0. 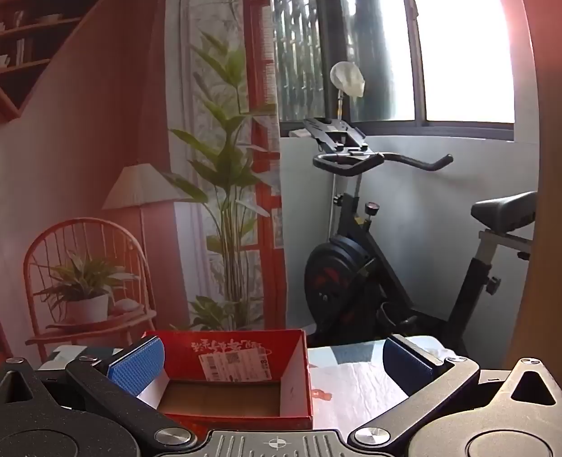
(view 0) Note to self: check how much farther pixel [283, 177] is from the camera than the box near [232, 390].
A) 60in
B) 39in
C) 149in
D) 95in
B)
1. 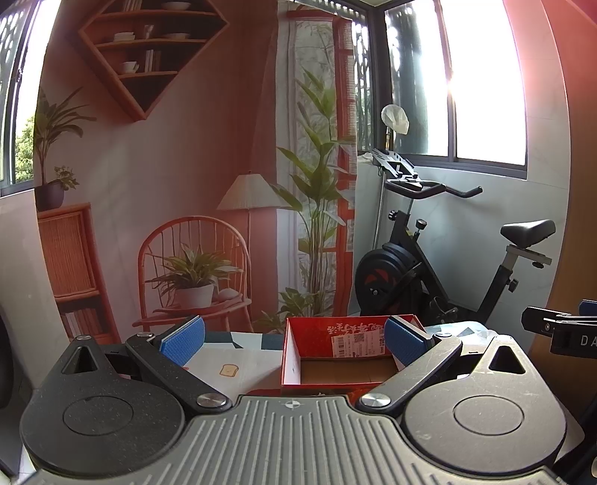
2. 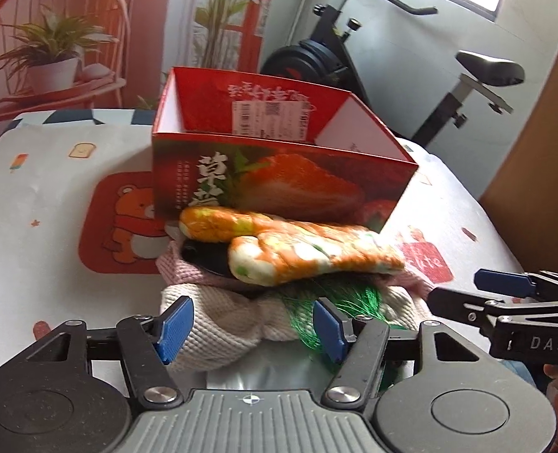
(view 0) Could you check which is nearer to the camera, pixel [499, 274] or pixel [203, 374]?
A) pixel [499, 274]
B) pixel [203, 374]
B)
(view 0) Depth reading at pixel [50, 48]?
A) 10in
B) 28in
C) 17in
B)
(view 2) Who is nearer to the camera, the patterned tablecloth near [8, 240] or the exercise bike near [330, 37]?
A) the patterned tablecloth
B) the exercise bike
A)
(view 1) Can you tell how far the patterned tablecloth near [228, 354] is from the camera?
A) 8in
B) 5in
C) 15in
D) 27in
D)
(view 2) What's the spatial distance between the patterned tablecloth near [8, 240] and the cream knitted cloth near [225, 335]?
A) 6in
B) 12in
B)
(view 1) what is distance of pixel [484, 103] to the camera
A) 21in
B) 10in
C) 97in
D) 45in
D)
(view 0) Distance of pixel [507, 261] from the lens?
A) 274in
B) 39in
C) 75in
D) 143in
B)
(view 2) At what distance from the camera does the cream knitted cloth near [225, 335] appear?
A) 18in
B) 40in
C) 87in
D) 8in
D)
